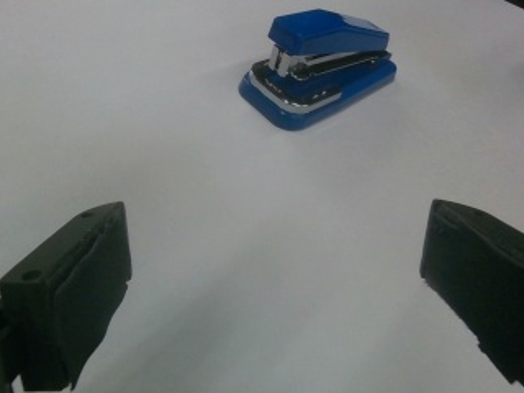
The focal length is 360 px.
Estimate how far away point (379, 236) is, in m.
0.189
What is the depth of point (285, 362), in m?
0.142
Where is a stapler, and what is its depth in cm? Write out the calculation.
Location: (328, 64)
Edges: (246, 98), (375, 26)
Size in pixels = √((375 − 246)² + (98 − 26)²) = 148 px
Actual size ≈ 10.3 cm
Depth = focal length × actual size ÷ size in pixels = 360 × 10.3 ÷ 148 = 25.1 cm
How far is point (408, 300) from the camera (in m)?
0.168
